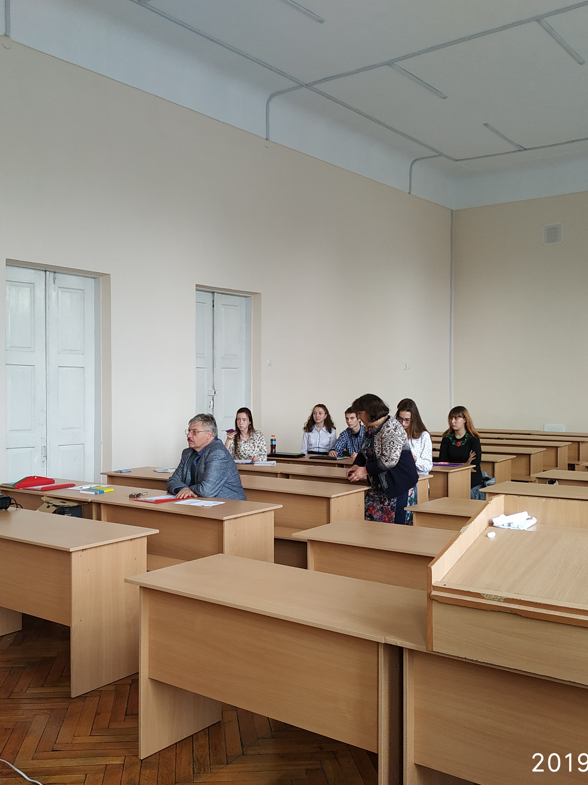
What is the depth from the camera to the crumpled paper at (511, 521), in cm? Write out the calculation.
Opposite edges: (491, 521), (536, 521)
Actual size parallel to the image plane ≈ 15.2 cm
Apparent size = 536 - 491 = 45 px
Focal length ≈ 740 px
Depth = focal length * actual size / apparent size = 740 * 15.2 / 45 = 250.0 cm
